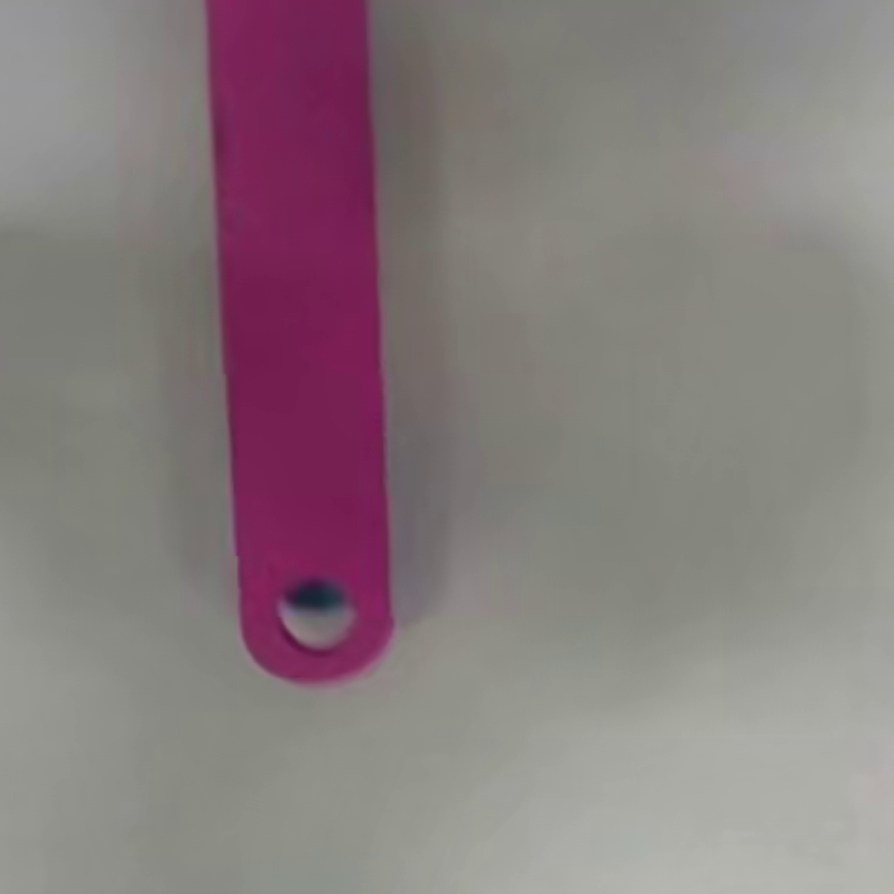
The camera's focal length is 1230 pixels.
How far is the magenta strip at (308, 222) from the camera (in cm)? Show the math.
Real span ≈ 2.0 cm
Opposite edges: (216, 227), (378, 220)
Apparent span = √((378 − 216)² + (227 − 220)²) = 162 px
Distance = focal length × real span ÷ apparent span = 1230 × 2.0 ÷ 162 = 15.2 cm
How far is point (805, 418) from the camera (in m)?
0.17
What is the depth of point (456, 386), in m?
0.17
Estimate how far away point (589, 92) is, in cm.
16.3
